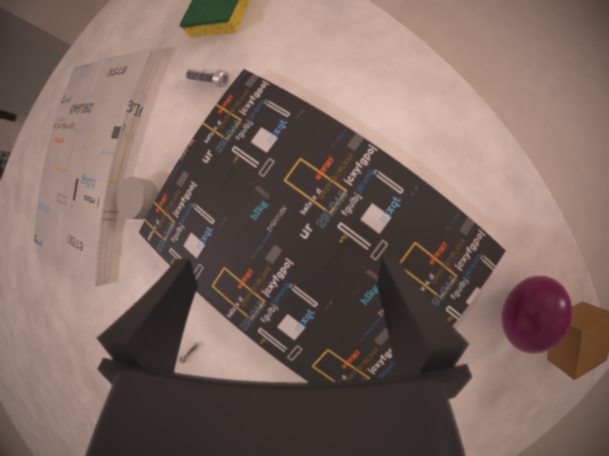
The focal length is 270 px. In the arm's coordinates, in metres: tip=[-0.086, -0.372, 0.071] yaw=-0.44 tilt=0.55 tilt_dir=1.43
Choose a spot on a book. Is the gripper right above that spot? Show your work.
Book: at (309, 232)
Going straight down, the gripper lands at: (307, 257)
Offset right in the picture: about 0.002 m
Offset up in the picture: about 0.017 m
Picture right, in the arm's axes = (cos(yaw), sin(yaw)) = (cos(-0.44), sin(-0.44)) = (0.905, -0.426)
Picture up, in the arm's axes = (-sin(yaw), cos(yaw)) = (0.426, 0.905)
Move = offset right * picture right + offset up * picture up = 0.002 * (0.905, -0.426) + 0.017 * (0.426, 0.905) = (0.009, 0.015) m
Goal = tip + move = (-0.086, -0.372) + (0.009, 0.015) = (-0.077, -0.357) m
Length of the move = sqrt(0.009^2 + 0.015^2) = 0.017 m
Lined up (within 0.02 m)? 0.017 < 0.02, so yes
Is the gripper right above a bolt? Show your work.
Bolt: at (187, 353)
Going straight down, the gripper lands at: (307, 257)
Offset right in the picture: about -0.110 m
Offset up in the picture: about -0.092 m
Picture right, in the arm's axes = (cos(yaw), sin(yaw)) = (cos(-0.44), sin(-0.44)) = (0.905, -0.426)
Picture up, in the arm's axes = (-sin(yaw), cos(yaw)) = (0.426, 0.905)
Move = offset right * picture right + offset up * picture up = -0.110 * (0.905, -0.426) + (-0.092) * (0.426, 0.905) = (-0.139, -0.036) m
Goal = tip + move = (-0.086, -0.372) + (-0.139, -0.036) = (-0.225, -0.408) m
Length of the move = sqrt((-0.139)^2 + (-0.036)^2) = 0.144 m
Lined up (within 0.02 m)? 0.144 >= 0.02, so no
